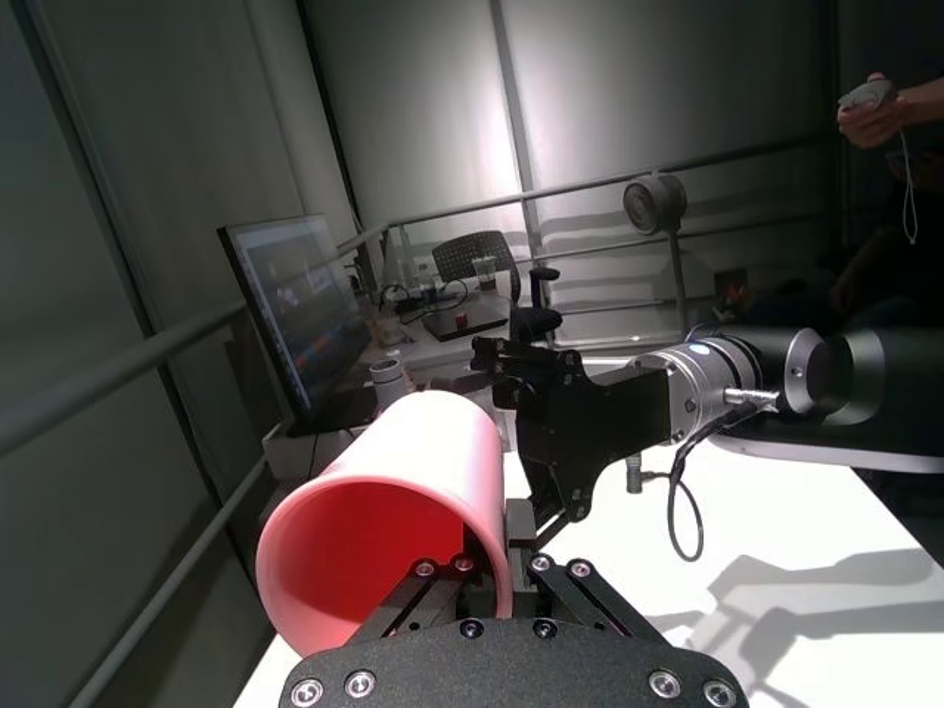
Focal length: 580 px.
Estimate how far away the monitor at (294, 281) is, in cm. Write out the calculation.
Actual size ≈ 34.8 cm
Edges: (270, 222), (337, 384)
Size in pixels = sqrt((337 - 270)^2 + (384 - 222)^2) = 175 px
Depth = focal length * actual size / size in pixels = 580 * 34.8 / 175 = 115.3 cm
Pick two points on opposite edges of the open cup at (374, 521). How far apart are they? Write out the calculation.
Actual size ≈ 6.6 cm
Edges: (258, 544), (501, 497)
Size in pixels = sqrt((501 - 258)^2 + (544 - 497)^2) = 248 px
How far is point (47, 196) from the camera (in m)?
1.044
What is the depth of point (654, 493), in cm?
65.6
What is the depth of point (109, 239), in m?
1.187
